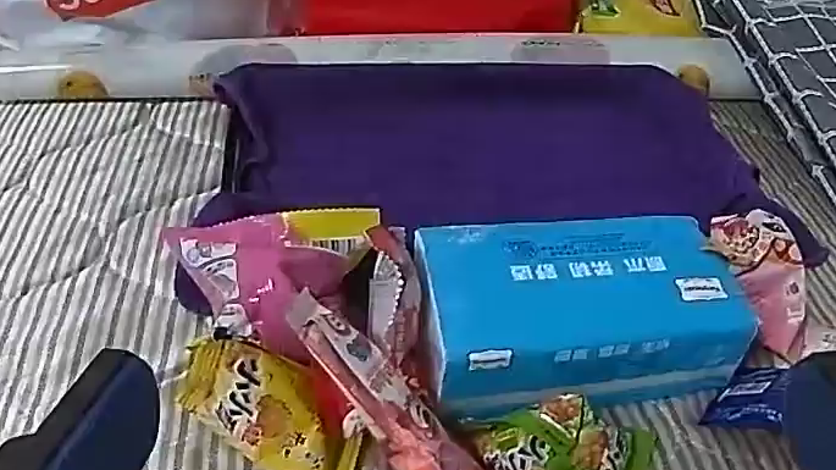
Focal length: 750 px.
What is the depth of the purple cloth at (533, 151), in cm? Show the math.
Actual size ≈ 34.7 cm
Endpoints: (233, 132), (752, 166)
Size in pixels = √((752 - 233)² + (166 - 132)²) = 520 px
Depth = focal length · actual size / size in pixels = 750 · 34.7 / 520 = 50.0 cm
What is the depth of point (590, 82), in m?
0.581
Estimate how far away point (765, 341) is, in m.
0.371
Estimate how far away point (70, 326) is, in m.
0.350
